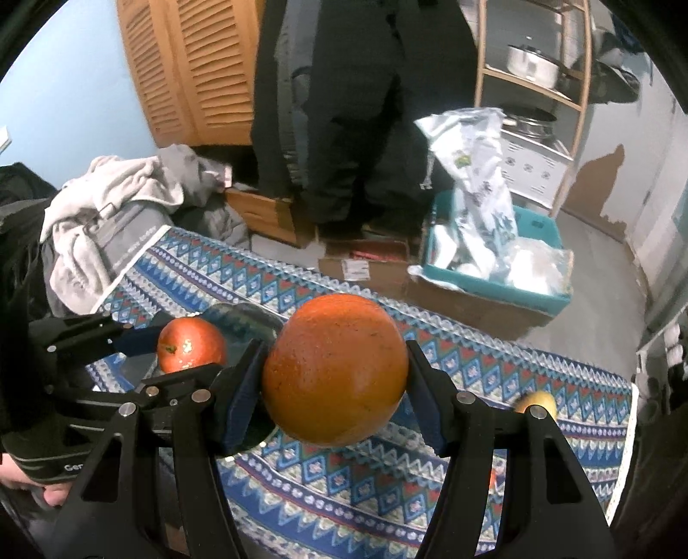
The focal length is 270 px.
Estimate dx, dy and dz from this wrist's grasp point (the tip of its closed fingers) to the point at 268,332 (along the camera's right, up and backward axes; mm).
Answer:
(-103, -49, -276)

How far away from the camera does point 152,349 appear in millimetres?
145

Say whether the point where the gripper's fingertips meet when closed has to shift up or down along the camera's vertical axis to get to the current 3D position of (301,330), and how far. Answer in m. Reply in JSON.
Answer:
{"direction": "up", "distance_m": 0.018}

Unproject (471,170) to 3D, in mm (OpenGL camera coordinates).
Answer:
(252, 197, -410)

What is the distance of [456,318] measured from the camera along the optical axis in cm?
55.7

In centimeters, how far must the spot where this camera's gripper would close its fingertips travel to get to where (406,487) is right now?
27.0

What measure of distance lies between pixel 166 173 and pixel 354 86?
0.561m

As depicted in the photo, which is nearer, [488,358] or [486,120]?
[488,358]

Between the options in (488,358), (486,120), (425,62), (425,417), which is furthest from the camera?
(486,120)

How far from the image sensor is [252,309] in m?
0.426

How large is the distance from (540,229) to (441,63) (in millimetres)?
480

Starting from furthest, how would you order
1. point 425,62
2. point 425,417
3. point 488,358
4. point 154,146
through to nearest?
point 154,146
point 425,62
point 488,358
point 425,417

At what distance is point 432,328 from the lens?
364 millimetres

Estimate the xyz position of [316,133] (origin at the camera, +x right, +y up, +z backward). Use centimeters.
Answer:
(-3.1, 28.1, -46.2)

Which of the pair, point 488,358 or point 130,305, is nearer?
point 488,358

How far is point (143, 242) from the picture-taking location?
0.550 meters

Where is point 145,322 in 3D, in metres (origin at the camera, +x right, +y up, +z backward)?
(-0.377, -0.089, -0.434)

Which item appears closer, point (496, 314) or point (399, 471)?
point (399, 471)

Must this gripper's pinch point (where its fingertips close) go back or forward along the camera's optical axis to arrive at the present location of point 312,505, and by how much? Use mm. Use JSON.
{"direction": "forward", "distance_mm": 98}

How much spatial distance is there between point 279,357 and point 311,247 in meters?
0.937

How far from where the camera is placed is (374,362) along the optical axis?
8.2cm

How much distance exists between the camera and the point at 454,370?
0.333 m

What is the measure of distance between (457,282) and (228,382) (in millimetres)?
478

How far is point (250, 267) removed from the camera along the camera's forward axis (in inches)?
18.65

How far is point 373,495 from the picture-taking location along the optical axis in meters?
0.242

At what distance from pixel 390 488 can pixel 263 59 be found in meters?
0.815
